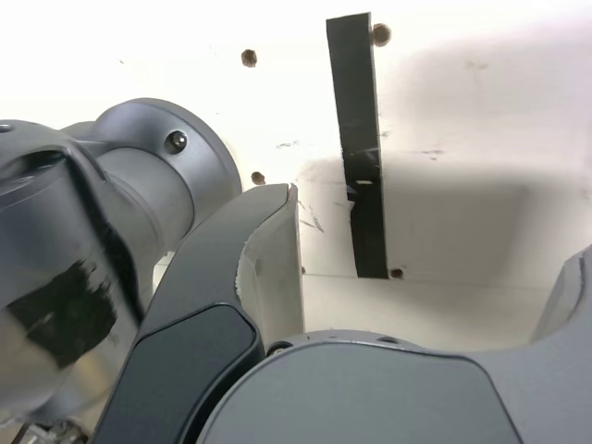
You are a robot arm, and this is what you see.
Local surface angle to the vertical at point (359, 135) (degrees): 90°
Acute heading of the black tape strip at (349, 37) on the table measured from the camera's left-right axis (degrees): 79°
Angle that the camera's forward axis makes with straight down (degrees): 37°
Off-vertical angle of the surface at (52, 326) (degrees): 13°
